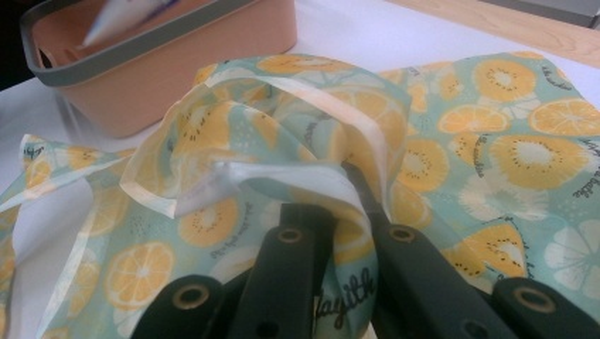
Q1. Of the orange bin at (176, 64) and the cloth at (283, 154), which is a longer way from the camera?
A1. orange bin

